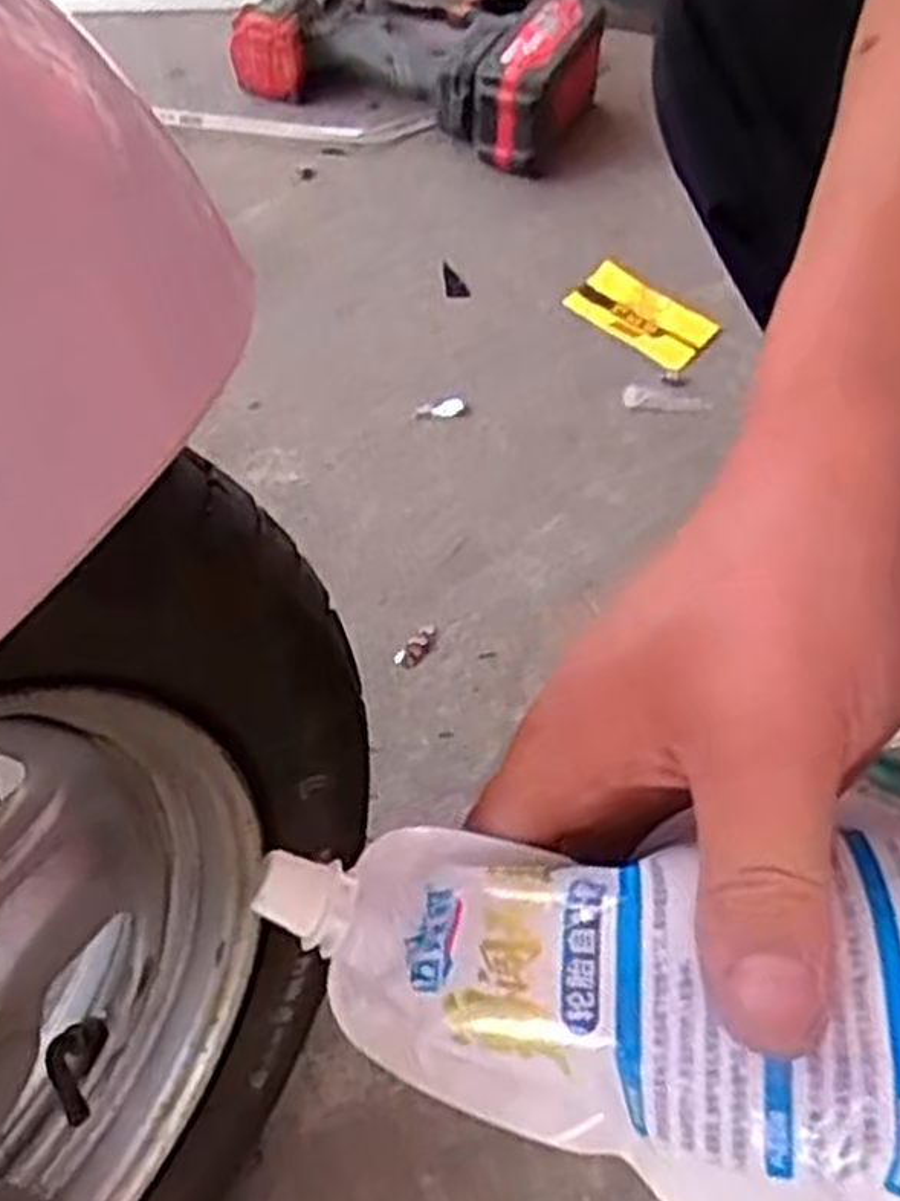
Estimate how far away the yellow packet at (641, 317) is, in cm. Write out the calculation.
Edge pixels: (581, 282), (700, 357)
Real span ≈ 9.1 cm
Span in the image = √((700 - 581)² + (357 - 282)²) = 141 px
Focal length ≈ 1180 px
Distance = focal length × real span / span in the image = 1180 × 9.1 / 141 = 76.2 cm
